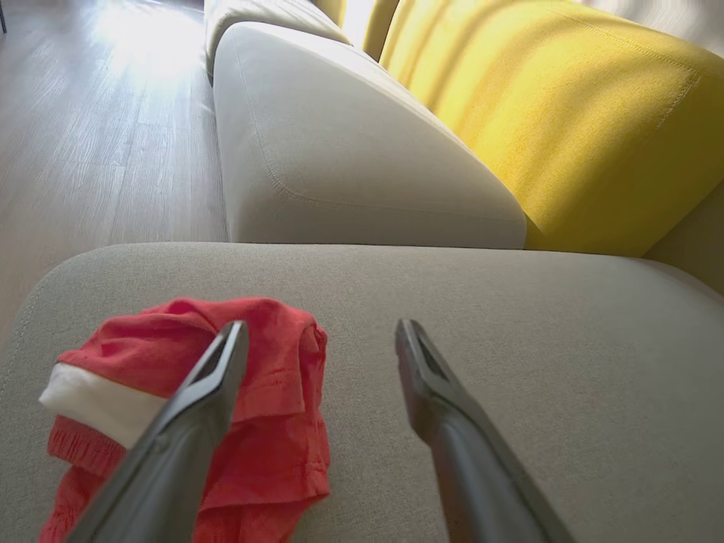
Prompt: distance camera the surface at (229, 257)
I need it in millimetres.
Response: 353 mm

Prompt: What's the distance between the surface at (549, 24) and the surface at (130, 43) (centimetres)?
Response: 182.1 cm

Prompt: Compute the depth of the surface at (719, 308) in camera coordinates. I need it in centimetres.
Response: 60.4 cm

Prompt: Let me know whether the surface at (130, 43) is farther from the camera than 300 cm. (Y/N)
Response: N

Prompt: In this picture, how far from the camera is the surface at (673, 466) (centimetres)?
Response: 33.2 cm

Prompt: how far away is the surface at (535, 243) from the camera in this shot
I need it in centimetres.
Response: 71.5 cm

